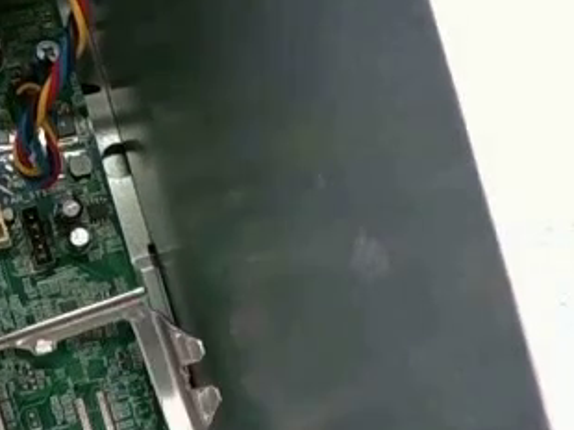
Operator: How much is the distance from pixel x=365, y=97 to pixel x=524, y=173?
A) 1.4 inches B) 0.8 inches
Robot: B
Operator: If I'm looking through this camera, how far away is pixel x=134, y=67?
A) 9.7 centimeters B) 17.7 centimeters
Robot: B
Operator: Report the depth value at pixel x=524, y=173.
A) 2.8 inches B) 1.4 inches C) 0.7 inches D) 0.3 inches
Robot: A
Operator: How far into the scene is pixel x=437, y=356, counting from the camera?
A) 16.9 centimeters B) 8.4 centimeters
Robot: B
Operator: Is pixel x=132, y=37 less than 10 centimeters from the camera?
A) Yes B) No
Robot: B
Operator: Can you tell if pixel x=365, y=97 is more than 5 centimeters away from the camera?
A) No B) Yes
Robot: B
